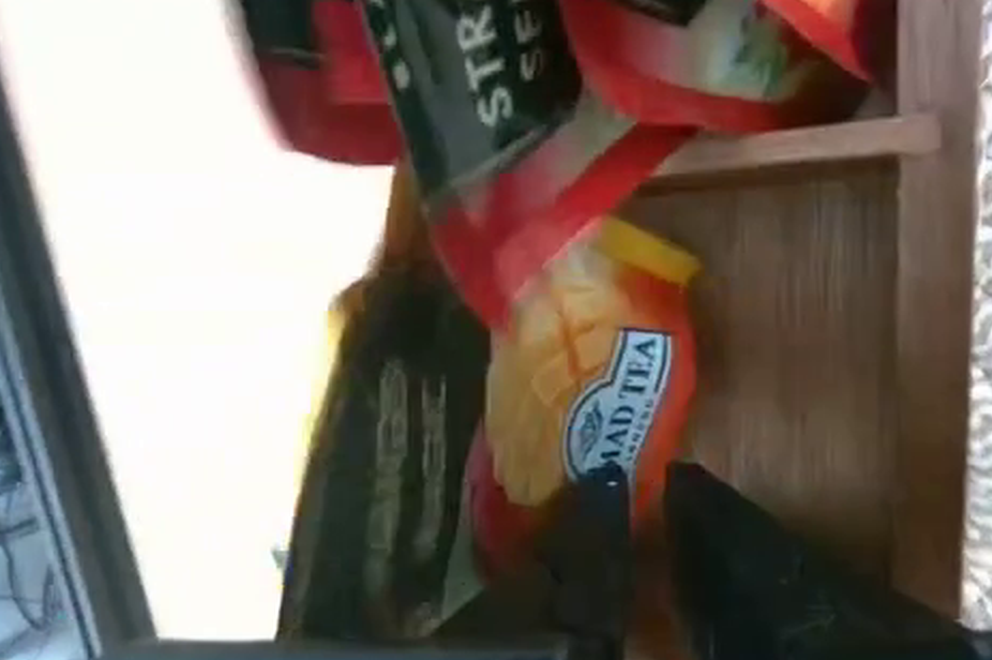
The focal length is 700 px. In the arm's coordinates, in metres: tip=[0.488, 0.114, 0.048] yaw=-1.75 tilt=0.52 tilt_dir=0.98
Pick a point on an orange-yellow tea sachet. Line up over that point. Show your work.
Orange-yellow tea sachet: pixel (590, 397)
Spot straight below the gripper: (723, 420)
Error right in the image ≈ -0.004 m
Error up in the image ≈ 0.015 m
Image right, in the arm's axes = (cos(yaw), sin(yaw)) = (cos(-1.75), sin(-1.75)) = (-0.178, -0.984)
Image up, in the arm's axes = (-sin(yaw), cos(yaw)) = (0.984, -0.178)
Move = error right × image right + error up × image up = -0.004 × (-0.178, -0.984) + 0.015 × (0.984, -0.178) = (0.015, 0.001) m
Goal = tip + move = (0.488, 0.114) + (0.015, 0.001) = (0.503, 0.115) m
Length of the move = √(0.015² + 0.001²) = 0.015 m
Lined up already (within 0.02 m)? 0.015 < 0.02, so yes
